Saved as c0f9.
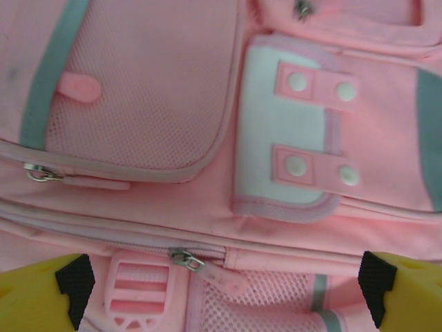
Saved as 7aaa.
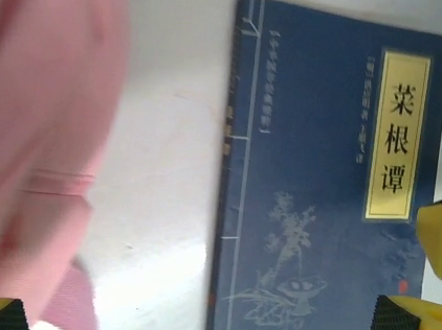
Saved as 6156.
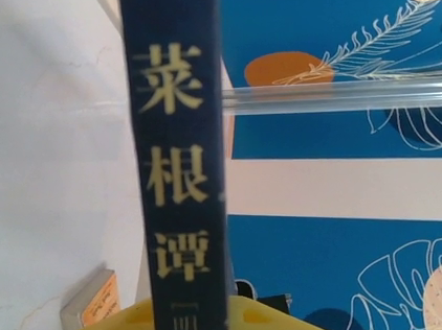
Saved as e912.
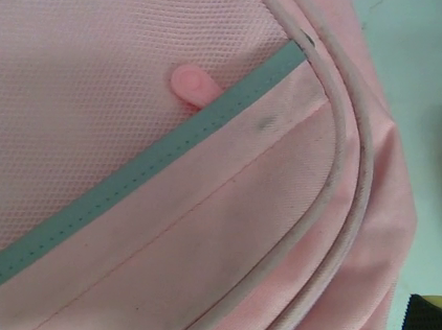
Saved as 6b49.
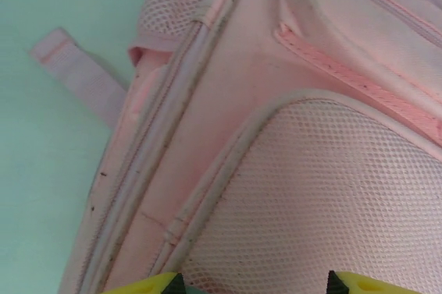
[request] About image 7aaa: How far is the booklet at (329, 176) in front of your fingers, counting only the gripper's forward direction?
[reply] Approx. 0.125 meters.
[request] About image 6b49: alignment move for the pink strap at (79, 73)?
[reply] Left 0.117 meters, then up 0.044 meters.
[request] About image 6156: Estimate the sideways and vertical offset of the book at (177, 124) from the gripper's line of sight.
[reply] Left 0.003 meters, then up 0.056 meters.
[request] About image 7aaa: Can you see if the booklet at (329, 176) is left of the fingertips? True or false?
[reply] False.
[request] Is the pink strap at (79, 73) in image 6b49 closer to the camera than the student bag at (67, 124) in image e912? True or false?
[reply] False.
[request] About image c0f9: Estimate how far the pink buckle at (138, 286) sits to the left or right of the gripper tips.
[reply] Left 0.043 meters.
